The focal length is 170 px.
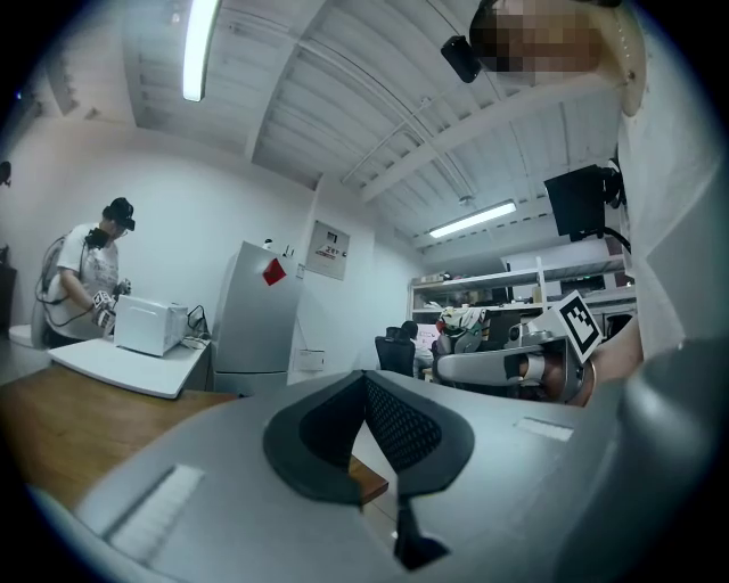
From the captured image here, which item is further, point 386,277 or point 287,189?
point 386,277

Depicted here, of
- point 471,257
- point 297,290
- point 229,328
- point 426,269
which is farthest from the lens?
point 426,269

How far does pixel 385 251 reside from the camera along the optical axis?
2.834m

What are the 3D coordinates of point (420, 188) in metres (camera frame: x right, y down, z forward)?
(0.778, -1.413, 2.128)

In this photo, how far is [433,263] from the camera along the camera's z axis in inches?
140.89

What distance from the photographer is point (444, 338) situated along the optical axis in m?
1.012

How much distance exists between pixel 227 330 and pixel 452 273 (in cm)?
409.6

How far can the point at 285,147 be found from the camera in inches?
62.59

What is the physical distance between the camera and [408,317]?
3020mm

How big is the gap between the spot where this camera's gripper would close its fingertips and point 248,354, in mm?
1206

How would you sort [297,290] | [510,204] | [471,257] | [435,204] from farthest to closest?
1. [471,257]
2. [435,204]
3. [510,204]
4. [297,290]

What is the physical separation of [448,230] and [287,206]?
6.985 ft

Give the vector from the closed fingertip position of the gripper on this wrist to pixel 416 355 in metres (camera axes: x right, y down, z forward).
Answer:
(0.564, 0.683, 1.693)

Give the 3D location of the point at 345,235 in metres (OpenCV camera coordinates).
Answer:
(-0.238, -0.680, 2.070)

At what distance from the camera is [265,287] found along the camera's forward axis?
1089 mm

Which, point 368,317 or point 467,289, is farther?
point 467,289

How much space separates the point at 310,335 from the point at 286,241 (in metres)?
1.068

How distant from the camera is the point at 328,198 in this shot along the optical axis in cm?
196.7

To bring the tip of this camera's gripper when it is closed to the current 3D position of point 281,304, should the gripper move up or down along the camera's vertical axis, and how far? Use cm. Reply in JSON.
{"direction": "down", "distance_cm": 5.4}

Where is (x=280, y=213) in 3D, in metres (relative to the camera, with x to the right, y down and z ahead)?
(-0.973, -0.886, 1.782)

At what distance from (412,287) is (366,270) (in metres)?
1.201

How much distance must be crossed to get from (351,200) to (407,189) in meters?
0.803

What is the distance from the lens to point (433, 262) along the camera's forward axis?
3.558m

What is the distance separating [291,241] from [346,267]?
0.712m

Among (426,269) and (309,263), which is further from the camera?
(426,269)

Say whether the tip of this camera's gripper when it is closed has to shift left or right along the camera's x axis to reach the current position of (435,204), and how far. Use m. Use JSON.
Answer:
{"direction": "right", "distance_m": 1.078}

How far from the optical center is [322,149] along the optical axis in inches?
64.85
